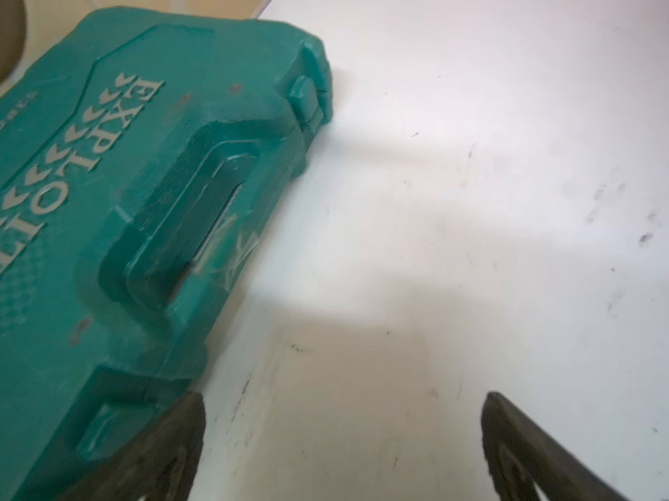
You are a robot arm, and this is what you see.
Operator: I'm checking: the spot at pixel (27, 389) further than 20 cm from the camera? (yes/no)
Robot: No
